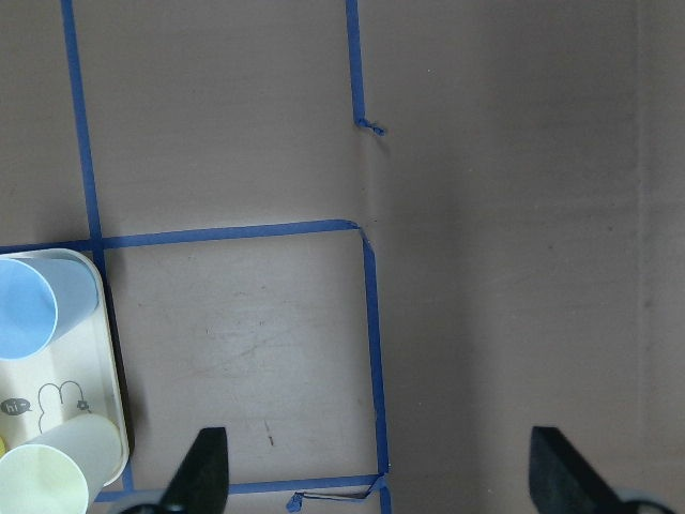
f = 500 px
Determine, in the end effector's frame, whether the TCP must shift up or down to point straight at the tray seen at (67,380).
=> Go down.
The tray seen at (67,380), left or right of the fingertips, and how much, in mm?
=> Looks like 268 mm to the left.
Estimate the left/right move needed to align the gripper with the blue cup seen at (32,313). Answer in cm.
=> Best guess: 28.3 cm to the left.
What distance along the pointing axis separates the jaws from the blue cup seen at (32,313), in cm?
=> 26.7 cm along the approach axis.
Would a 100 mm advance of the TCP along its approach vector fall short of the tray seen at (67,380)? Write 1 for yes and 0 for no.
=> 1
